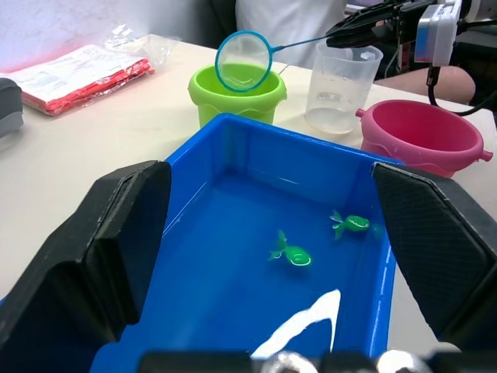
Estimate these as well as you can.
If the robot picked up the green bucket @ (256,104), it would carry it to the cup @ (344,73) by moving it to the right in the frame.
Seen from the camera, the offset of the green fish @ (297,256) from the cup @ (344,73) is 7 cm to the left, 19 cm down and 11 cm back.
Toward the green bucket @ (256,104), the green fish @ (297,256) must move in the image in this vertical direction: up.
